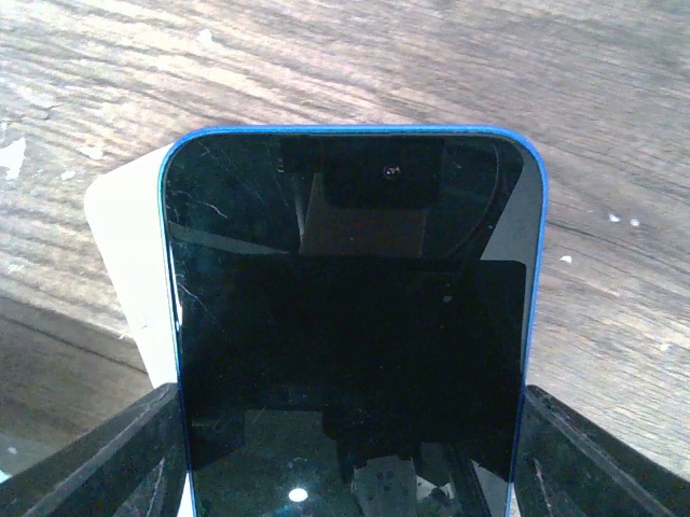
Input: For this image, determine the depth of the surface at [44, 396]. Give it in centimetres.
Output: 20.7cm
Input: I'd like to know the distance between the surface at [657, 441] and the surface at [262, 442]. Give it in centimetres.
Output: 17.6cm
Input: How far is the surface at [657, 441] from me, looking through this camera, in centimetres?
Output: 17.4cm
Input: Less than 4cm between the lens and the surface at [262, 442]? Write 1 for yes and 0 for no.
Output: 0
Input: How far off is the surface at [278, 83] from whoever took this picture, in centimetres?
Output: 18.4cm
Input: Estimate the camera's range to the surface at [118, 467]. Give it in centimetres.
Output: 6.8cm
